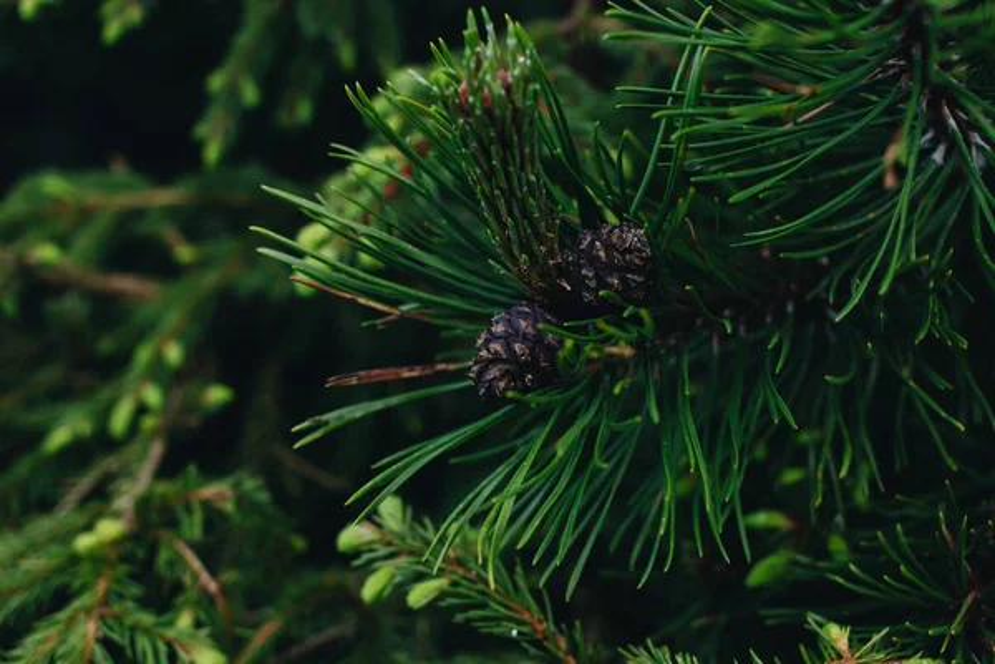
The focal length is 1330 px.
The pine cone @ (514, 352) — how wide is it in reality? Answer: about 2.5 cm
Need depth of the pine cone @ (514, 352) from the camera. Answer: about 39.8 cm
